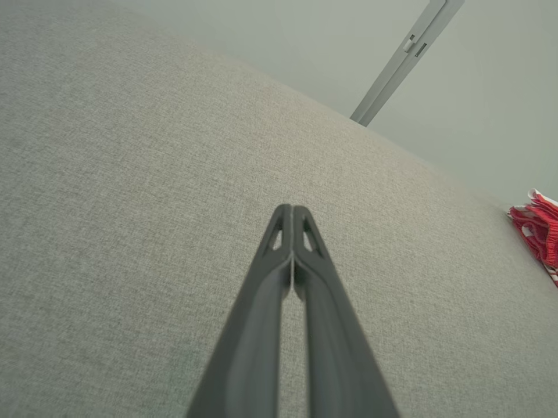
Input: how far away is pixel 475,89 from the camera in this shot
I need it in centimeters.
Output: Depth: 70.3 cm.
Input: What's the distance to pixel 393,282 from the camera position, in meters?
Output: The depth is 0.244 m.
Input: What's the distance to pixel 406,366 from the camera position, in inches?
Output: The camera is 8.1 in from pixel 406,366.
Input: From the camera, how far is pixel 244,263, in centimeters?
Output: The camera is 19.5 cm from pixel 244,263.
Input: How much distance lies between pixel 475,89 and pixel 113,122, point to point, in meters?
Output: My estimate is 0.834 m.
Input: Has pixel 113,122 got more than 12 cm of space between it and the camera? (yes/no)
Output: Yes.
